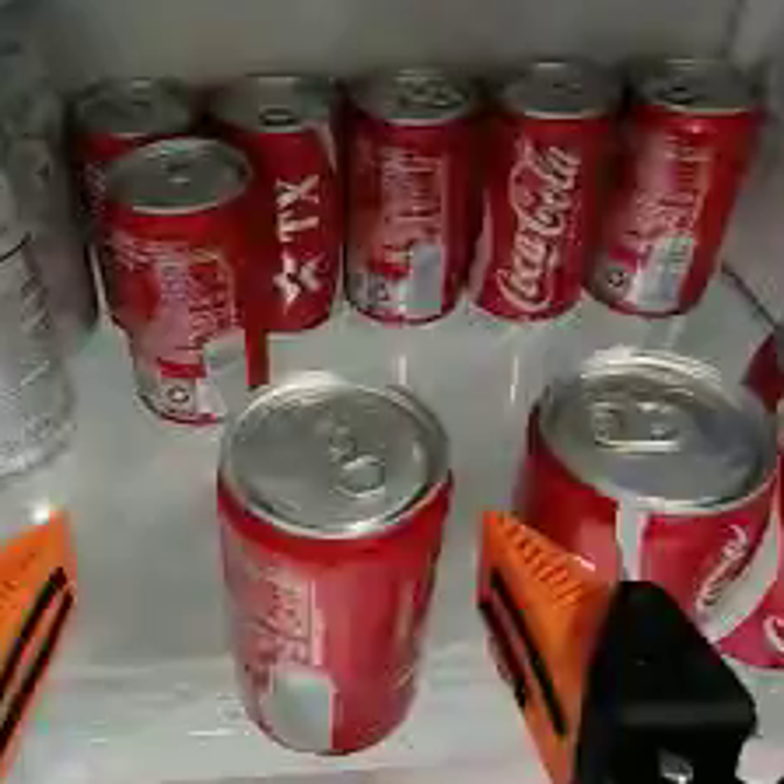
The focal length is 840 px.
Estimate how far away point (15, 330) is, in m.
0.298
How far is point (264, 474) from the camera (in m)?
0.190
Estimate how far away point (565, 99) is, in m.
0.345
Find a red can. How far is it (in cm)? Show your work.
Location: (334, 495)
Endpoints: (225, 565), (435, 565)
Size in pixels = 435 - 225 = 210 px
Real size ≈ 4.9 cm
Depth = focal length × real size / size in pixels = 840 × 4.9 / 210 = 19.6 cm
